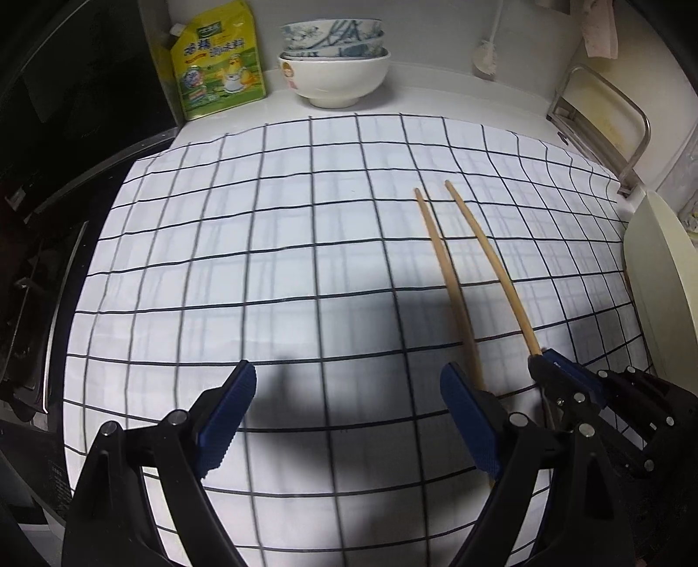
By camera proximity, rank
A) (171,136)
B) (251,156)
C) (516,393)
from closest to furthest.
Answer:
(516,393) < (251,156) < (171,136)

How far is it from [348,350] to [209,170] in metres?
0.217

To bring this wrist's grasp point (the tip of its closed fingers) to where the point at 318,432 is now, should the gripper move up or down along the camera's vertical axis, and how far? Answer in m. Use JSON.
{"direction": "down", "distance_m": 0.041}

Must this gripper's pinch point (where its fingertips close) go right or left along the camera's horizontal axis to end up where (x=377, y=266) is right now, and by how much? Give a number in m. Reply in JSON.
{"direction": "right", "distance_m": 0.020}

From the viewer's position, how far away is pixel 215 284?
168mm

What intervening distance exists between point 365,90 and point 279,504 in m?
0.389

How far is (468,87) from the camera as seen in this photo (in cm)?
32.4

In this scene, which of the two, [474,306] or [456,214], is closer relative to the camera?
[474,306]

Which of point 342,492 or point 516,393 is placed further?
point 516,393

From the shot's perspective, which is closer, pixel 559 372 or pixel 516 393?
pixel 559 372

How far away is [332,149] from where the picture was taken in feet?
0.745

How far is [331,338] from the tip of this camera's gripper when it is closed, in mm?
27

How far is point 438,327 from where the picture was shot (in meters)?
0.157

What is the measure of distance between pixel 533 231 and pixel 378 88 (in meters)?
0.307

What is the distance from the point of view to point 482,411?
75mm

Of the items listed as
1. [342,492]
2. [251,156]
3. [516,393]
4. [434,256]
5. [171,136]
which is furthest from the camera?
[171,136]

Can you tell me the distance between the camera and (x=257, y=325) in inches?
6.16

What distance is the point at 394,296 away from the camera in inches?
6.54

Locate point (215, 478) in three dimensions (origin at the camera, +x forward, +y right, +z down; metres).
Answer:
(0.113, -0.077, 0.108)

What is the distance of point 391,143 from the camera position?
9.15 inches

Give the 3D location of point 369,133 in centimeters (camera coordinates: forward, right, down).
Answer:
(23.3, 2.2, -16.0)

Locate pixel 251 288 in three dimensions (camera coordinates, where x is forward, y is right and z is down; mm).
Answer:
(167, -64, -3)

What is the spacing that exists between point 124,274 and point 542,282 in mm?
348

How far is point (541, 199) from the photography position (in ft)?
0.718

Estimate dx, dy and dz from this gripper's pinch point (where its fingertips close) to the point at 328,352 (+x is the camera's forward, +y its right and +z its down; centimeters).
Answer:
(2.0, -1.1, 0.0)

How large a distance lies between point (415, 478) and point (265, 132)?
0.314 meters
